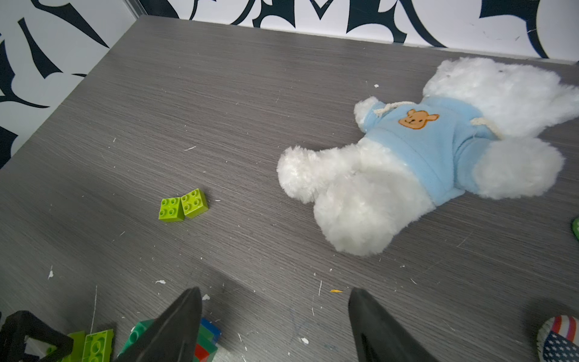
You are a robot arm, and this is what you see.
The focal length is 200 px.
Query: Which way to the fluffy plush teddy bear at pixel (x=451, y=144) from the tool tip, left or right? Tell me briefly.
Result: Easy: right.
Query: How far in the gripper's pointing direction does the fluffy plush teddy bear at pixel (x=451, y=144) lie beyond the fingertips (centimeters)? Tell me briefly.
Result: 13.3 cm ahead.
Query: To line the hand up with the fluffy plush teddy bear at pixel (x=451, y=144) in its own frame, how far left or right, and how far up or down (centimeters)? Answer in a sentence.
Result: Move 16.8 cm to the right and 3.1 cm up.
